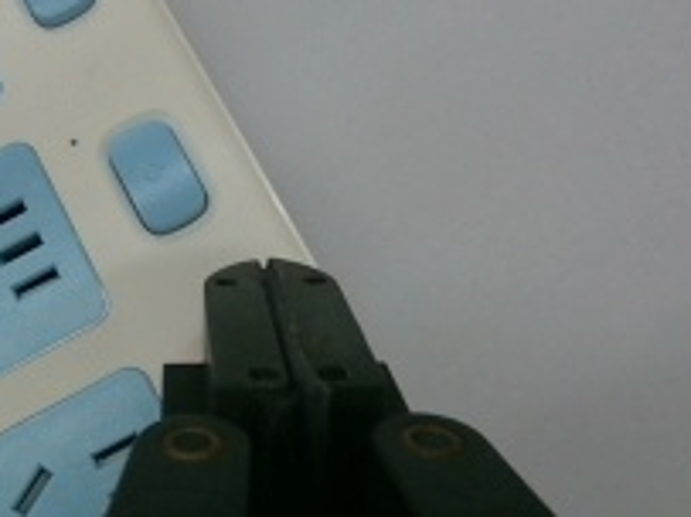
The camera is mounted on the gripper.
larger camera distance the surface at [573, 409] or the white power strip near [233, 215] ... the surface at [573, 409]
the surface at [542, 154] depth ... 157 mm
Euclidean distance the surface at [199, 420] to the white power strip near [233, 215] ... 50 mm
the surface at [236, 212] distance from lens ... 117 mm
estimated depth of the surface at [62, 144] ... 116 mm
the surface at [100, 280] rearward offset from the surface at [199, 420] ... 39 mm
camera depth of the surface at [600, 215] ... 155 mm
